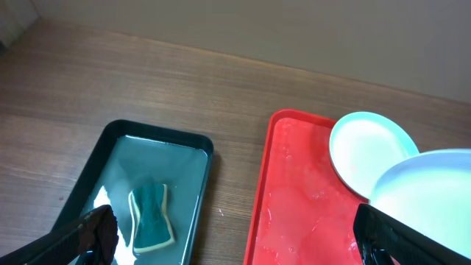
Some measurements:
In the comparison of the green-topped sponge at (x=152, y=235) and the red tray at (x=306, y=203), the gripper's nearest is the green-topped sponge.
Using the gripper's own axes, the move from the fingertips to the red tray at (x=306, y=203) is 4.8 inches to the right, 8.5 inches down and 9.6 inches forward.
